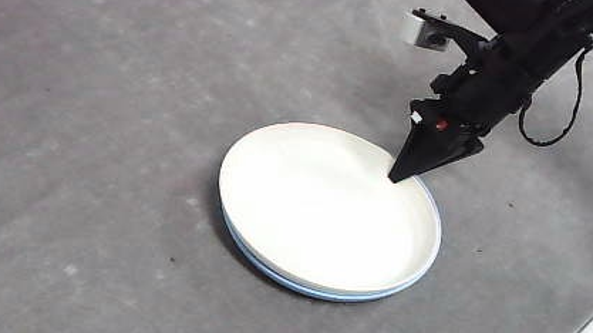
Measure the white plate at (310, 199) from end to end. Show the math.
Real size ~ 20.5 cm
Edge pixels: (224, 158), (432, 262)
Apparent size = sqrt((432 - 224)**2 + (262 - 158)**2) = 233 px
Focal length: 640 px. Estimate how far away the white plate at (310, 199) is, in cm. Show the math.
Depth = focal length * real size / apparent size = 640 * 20.5 / 233 = 56.3 cm
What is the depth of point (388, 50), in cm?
80.0
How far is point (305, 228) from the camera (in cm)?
56.9
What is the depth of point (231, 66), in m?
0.722
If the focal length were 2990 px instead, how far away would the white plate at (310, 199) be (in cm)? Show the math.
Depth = focal length * real size / apparent size = 2990 * 20.5 / 233 = 263.1 cm
